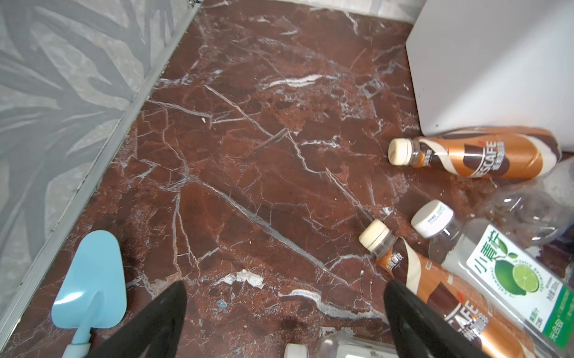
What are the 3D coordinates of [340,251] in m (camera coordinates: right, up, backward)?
(0.064, -0.081, -0.237)

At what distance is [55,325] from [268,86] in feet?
1.208

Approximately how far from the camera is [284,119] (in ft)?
0.990

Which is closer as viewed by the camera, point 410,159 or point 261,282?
point 261,282

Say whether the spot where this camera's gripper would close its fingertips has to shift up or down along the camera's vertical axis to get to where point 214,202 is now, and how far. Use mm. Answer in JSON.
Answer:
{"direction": "up", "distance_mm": 23}

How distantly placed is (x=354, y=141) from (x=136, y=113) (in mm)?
326

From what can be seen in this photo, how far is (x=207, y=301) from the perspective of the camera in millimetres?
217

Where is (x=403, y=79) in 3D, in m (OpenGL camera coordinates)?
(0.195, 0.153, -0.333)

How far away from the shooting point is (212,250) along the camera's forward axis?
0.770 feet

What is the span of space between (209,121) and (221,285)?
208 millimetres

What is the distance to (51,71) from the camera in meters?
0.255

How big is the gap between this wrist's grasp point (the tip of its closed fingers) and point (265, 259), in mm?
145

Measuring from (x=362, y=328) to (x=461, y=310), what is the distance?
0.091 metres

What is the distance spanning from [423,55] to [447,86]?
86 mm

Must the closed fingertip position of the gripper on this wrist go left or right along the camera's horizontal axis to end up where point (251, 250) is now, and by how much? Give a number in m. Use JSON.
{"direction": "left", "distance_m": 0.039}

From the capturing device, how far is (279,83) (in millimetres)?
326

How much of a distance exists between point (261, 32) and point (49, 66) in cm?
30.1

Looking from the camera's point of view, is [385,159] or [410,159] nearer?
[410,159]

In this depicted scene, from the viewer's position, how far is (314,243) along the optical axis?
24.0 cm

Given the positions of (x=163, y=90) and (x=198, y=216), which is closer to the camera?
(x=198, y=216)

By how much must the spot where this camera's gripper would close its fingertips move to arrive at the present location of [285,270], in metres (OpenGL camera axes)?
(0.000, -0.047, -0.135)

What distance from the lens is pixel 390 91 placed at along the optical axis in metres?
0.324

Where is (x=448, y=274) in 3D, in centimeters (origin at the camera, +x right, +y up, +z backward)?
(15.2, -8.4, -18.8)

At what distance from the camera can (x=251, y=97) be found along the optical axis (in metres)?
0.315

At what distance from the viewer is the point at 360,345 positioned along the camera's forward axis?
0.581 feet
